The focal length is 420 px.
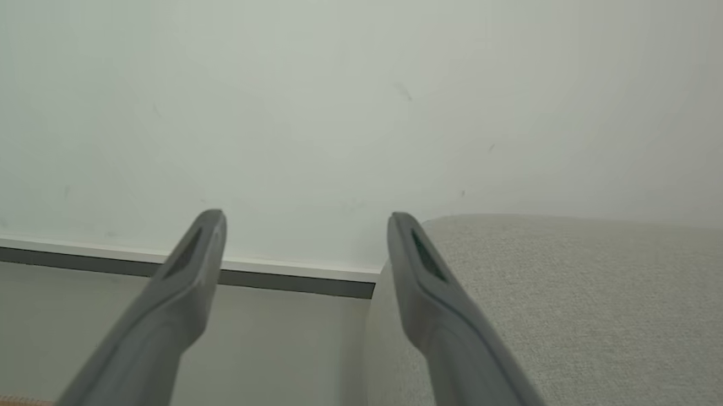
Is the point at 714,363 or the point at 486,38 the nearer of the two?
the point at 714,363

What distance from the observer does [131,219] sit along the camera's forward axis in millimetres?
788

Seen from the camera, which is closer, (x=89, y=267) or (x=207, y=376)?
(x=207, y=376)

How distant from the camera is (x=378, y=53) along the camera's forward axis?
0.660 meters

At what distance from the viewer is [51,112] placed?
686 mm

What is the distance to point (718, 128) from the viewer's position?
720mm

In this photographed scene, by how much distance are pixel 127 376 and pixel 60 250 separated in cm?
96.0

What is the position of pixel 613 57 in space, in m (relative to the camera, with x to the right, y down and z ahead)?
(0.384, -0.223, 0.668)

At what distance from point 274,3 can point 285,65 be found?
0.306ft

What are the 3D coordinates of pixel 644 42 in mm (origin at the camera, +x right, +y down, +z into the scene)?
(424, -243, 658)

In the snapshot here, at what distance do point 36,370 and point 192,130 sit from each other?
1.560 feet

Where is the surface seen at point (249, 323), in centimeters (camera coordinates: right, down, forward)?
(-21.6, 23.2, 77.6)

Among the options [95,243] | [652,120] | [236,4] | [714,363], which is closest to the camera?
[714,363]

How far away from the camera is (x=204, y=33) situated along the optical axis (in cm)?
63.8

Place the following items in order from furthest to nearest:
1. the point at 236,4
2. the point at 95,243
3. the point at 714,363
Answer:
the point at 95,243 → the point at 236,4 → the point at 714,363

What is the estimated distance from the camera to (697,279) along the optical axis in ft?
1.275

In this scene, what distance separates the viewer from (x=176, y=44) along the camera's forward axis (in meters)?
0.643

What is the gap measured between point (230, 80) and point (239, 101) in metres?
0.038

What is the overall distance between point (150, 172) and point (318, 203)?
0.325 meters

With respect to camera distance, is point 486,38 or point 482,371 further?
point 486,38

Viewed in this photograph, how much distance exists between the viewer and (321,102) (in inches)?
27.29

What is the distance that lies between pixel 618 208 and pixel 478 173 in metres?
0.264

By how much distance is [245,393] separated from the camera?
63.9 cm
